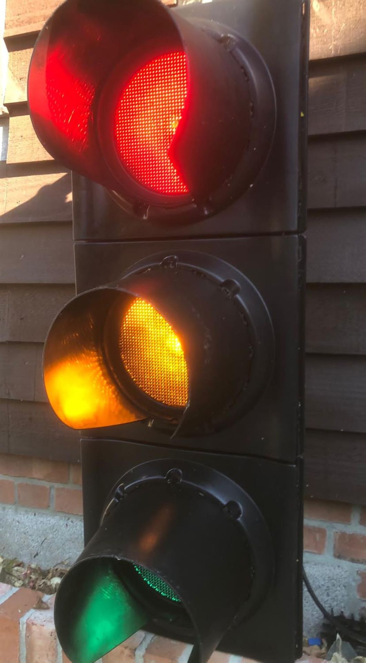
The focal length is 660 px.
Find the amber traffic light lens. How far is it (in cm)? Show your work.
Pixel: (154, 355)
Edges: (132, 301), (176, 406)
Size in the image = sqrt((176 - 132)^2 + (406 - 301)^2) = 114 px
Real size: about 15.9 cm
Distance = focal length * real size / size in the image = 660 * 15.9 / 114 = 92.1 cm
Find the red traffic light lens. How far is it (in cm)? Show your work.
Pixel: (153, 123)
Edges: (149, 188), (161, 55)
Size in the image = sqrt((161 - 149)^2 + (188 - 55)^2) = 134 px
Real size: about 18.1 cm
Distance = focal length * real size / size in the image = 660 * 18.1 / 134 = 89.1 cm
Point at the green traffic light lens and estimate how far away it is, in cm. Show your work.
Pixel: (157, 584)
Edges: (134, 564), (179, 603)
Size in the image = sqrt((179 - 134)^2 + (603 - 564)^2) = 60 px
Real size: about 9.0 cm
Distance = focal length * real size / size in the image = 660 * 9.0 / 60 = 99.0 cm
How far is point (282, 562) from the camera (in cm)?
93.3
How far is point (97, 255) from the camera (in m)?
0.992
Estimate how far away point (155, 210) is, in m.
0.932
